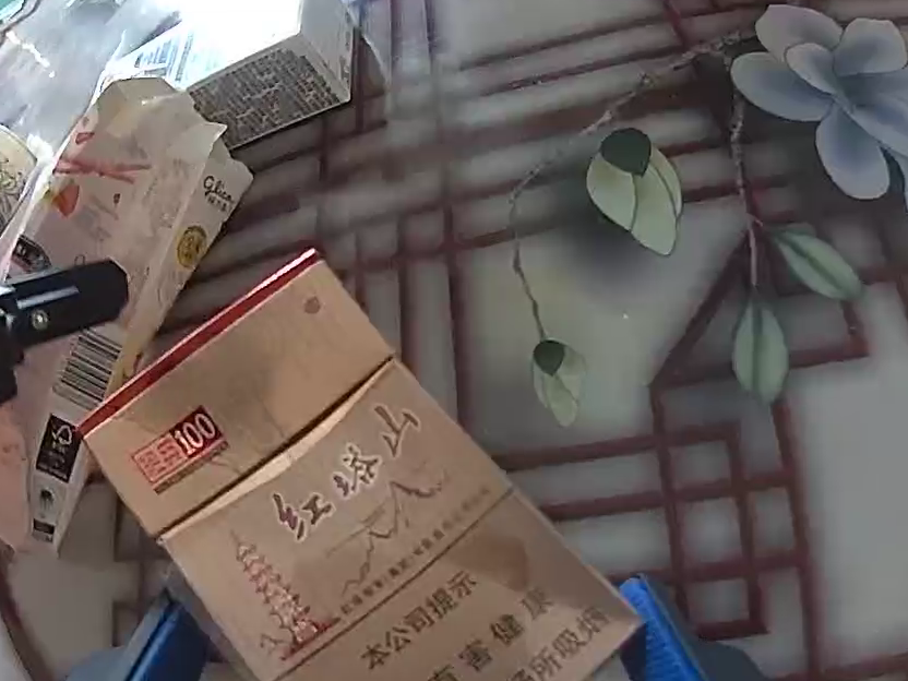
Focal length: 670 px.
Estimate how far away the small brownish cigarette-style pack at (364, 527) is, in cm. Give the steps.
Real size ≈ 5.1 cm
Endpoints: (228, 646), (469, 437)
Size in pixels = √((469 - 228)² + (646 - 437)²) = 319 px
Distance = focal length × real size / size in pixels = 670 × 5.1 / 319 = 10.7 cm
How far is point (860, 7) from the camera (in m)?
0.157
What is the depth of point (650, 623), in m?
0.097
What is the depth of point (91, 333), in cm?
20.1
